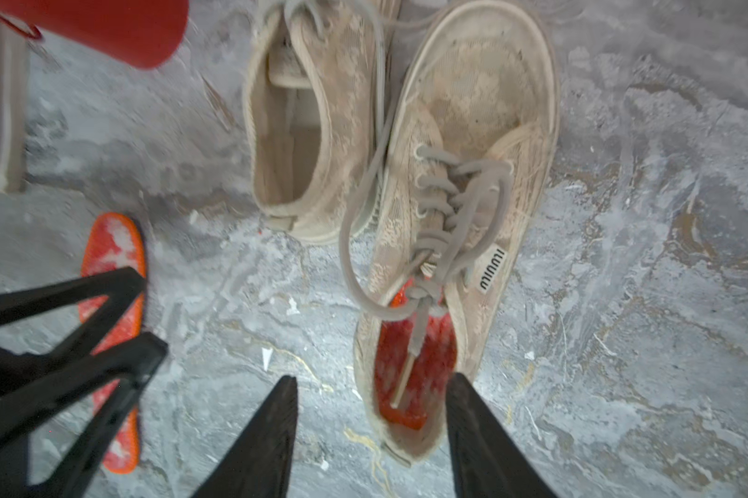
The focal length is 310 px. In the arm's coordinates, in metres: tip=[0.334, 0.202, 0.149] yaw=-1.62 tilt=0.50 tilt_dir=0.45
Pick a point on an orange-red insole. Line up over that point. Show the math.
Orange-red insole: at (423, 360)
Spot straight below the gripper: (408, 320)
Error right in the picture ≈ 0.006 m
Error up in the picture ≈ -0.024 m
Picture right, in the arm's axes = (cos(yaw), sin(yaw)) = (cos(-1.62), sin(-1.62)) = (-0.049, -0.999)
Picture up, in the arm's axes = (-sin(yaw), cos(yaw)) = (0.999, -0.049)
Move = error right · picture right + error up · picture up = 0.006 · (-0.049, -0.999) + (-0.024) · (0.999, -0.049) = (-0.024, -0.005) m
Target = tip + move = (0.334, 0.202) + (-0.024, -0.005) = (0.310, 0.197) m
Length of the move = √((-0.024)² + (-0.005)²) = 0.025 m
Lined up before moving (within 0.02 m)? 0.025 ≥ 0.02, so no
